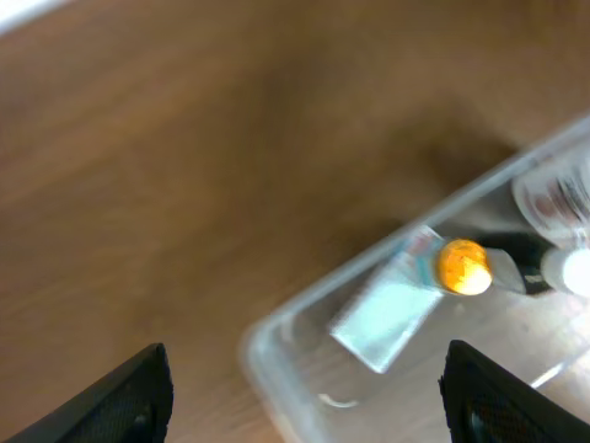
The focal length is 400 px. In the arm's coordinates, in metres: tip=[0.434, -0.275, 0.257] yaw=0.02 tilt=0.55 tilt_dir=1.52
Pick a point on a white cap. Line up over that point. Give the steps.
White cap: at (573, 266)
Spot straight below the gripper: (295, 288)
Offset right in the picture ≈ 0.174 m
Offset up in the picture ≈ 0.023 m
Picture right, in the arm's axes = (cos(yaw), sin(yaw)) = (cos(0.02), sin(0.02)) = (1.000, 0.020)
Picture up, in the arm's axes = (-sin(yaw), cos(yaw)) = (-0.020, 1.000)
Move = offset right × picture right + offset up × picture up = 0.174 × (1.000, 0.020) + 0.023 × (-0.020, 1.000) = (0.174, 0.026) m
Target = tip + move = (0.434, -0.275) + (0.174, 0.026) = (0.608, -0.249) m
Distance to move = √(0.174² + 0.026²) = 0.176 m
Already lined up (within 0.02 m)? 0.176 ≥ 0.02, so no
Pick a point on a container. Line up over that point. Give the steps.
Container: at (570, 342)
Spot straight below the gripper: (295, 288)
Offset right in the picture ≈ 0.256 m
Offset up in the picture ≈ -0.049 m
Picture right, in the arm's axes = (cos(yaw), sin(yaw)) = (cos(0.02), sin(0.02)) = (1.000, 0.020)
Picture up, in the arm's axes = (-sin(yaw), cos(yaw)) = (-0.020, 1.000)
Move = offset right × picture right + offset up × picture up = 0.256 × (1.000, 0.020) + (-0.049) × (-0.020, 1.000) = (0.257, -0.044) m
Target = tip + move = (0.434, -0.275) + (0.257, -0.044) = (0.691, -0.319) m
Distance to move = √(0.257² + (-0.044)²) = 0.261 m
Already lined up (within 0.02 m)? 0.261 ≥ 0.02, so no
